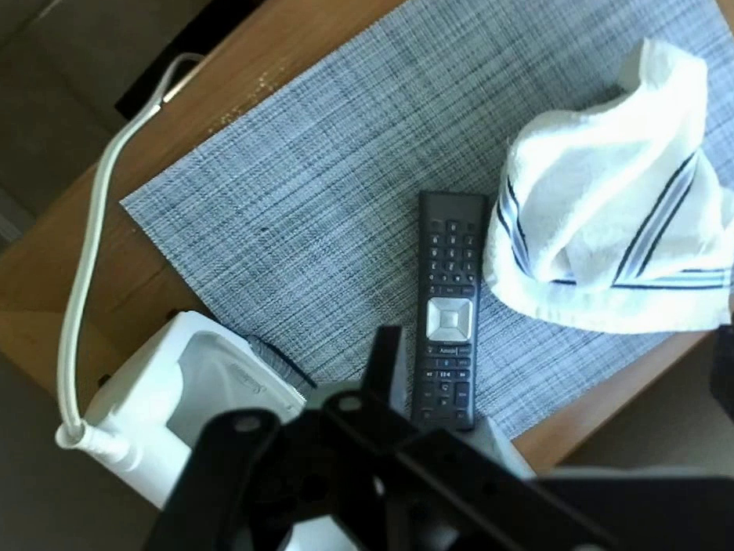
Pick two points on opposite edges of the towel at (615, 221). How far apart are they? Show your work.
True span ≈ 21.3 cm
Opposite edges: (600, 332), (642, 40)
Apparent span = √((642 - 600)² + (332 - 40)²) = 295 px
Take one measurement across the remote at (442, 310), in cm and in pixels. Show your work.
True span ≈ 4.5 cm
Opposite edges: (418, 310), (478, 312)
Apparent span = √((478 - 418)² + (312 - 310)²) = 60 px
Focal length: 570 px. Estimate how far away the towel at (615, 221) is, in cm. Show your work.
Distance from the camera = focal length · true span / apparent span = 570 · 21.3 / 295 = 41.2 cm
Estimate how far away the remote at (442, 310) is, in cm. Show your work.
Distance from the camera = focal length · true span / apparent span = 570 · 4.5 / 60 = 42.8 cm
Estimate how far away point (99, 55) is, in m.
0.996
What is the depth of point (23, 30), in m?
0.982
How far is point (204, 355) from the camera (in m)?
0.406
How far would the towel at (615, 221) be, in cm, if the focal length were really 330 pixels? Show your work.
Distance from the camera = focal length · true span / apparent span = 330 · 21.3 / 295 = 23.8 cm
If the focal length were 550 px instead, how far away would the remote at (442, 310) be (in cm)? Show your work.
Distance from the camera = focal length · true span / apparent span = 550 · 4.5 / 60 = 41.2 cm
